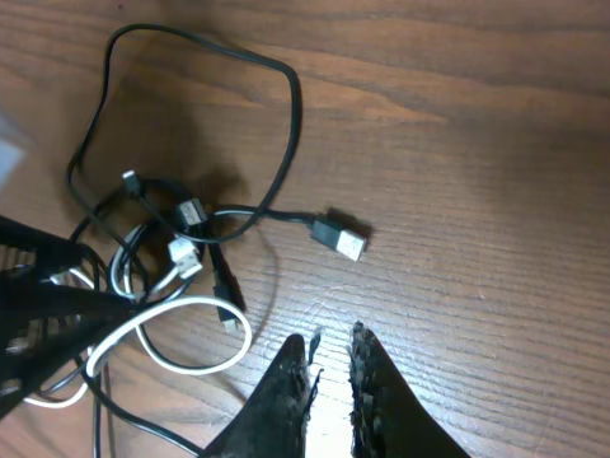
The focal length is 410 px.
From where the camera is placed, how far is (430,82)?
0.201 meters

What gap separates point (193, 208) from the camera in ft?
0.756

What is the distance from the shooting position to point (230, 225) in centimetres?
23.9

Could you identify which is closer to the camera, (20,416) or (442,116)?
(442,116)

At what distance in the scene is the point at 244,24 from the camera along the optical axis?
0.782ft

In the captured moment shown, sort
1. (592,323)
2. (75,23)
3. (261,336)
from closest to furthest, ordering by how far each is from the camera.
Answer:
(592,323) → (261,336) → (75,23)

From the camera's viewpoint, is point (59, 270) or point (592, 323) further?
point (59, 270)

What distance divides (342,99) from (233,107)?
2.58 inches

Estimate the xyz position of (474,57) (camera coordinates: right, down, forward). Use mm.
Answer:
(82, -82, 194)

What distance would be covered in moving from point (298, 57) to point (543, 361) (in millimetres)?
195

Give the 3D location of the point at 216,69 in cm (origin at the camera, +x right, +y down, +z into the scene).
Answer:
(-5.2, -9.4, 24.4)

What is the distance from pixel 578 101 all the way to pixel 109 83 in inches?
10.64

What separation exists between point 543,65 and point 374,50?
0.264ft

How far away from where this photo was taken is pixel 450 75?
0.649ft

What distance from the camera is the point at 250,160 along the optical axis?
0.772ft

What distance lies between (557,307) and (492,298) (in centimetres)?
2.7

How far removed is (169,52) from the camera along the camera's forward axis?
0.257 m

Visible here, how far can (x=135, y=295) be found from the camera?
0.258 metres

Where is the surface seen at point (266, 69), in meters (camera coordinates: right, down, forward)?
(-0.022, -0.090, 0.233)

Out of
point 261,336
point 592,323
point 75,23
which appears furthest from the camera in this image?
point 75,23

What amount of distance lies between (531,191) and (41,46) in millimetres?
332

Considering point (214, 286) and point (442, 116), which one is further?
point (214, 286)

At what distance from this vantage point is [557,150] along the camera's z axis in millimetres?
181
